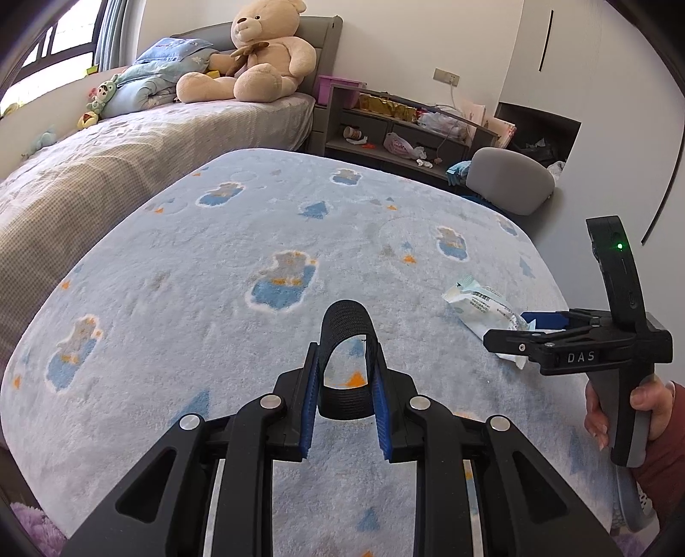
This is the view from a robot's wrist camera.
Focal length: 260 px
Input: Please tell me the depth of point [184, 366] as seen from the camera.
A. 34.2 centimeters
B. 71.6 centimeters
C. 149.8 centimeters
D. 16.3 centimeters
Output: D
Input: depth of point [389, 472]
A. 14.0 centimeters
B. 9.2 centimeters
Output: A
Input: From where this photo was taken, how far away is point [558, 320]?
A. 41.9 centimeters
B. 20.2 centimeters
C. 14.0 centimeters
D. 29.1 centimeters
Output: B
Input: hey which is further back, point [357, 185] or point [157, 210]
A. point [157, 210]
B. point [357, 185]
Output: B
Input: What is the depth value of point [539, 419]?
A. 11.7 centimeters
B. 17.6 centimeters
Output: B
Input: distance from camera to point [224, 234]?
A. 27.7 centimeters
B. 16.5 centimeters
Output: A
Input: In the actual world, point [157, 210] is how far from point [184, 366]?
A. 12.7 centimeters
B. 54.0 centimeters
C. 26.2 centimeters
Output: C
